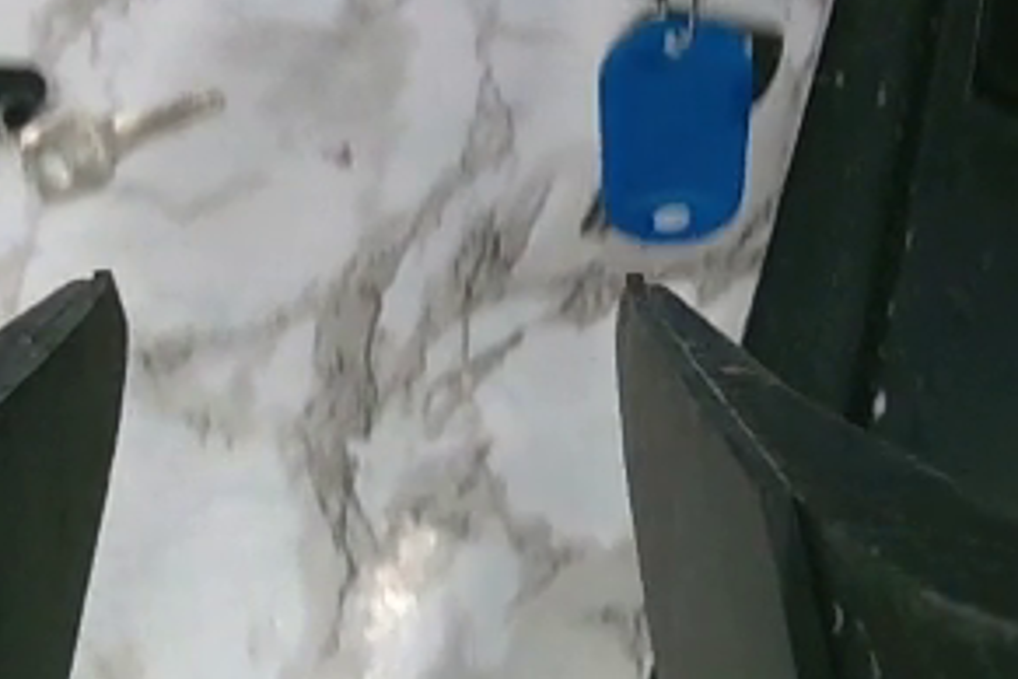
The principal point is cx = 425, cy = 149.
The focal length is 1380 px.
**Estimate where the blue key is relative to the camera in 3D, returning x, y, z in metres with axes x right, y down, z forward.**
(0.036, -0.008, 0.194)

